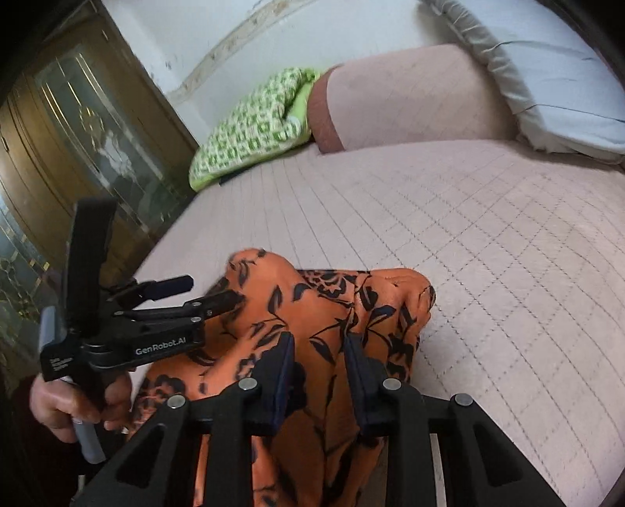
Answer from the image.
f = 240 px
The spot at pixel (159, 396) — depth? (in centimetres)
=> 14.7 cm.
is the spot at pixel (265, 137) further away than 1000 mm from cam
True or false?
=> False.
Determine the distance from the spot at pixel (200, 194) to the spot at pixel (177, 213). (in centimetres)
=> 35.1 cm.
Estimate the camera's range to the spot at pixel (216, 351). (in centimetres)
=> 17.0 cm.
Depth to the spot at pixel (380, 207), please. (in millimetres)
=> 289 mm.
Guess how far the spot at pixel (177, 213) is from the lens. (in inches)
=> 39.8 in.
